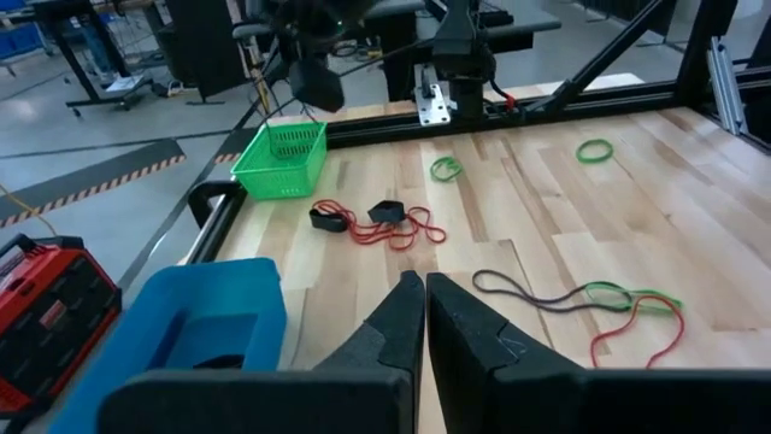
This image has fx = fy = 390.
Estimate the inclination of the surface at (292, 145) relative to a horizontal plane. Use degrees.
75

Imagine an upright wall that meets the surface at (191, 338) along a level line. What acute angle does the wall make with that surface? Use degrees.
85

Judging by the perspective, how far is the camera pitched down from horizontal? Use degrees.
37

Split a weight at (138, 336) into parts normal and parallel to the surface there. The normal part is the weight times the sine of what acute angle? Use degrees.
3

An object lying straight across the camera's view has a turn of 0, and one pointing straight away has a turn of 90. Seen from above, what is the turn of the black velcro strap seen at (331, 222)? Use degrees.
18

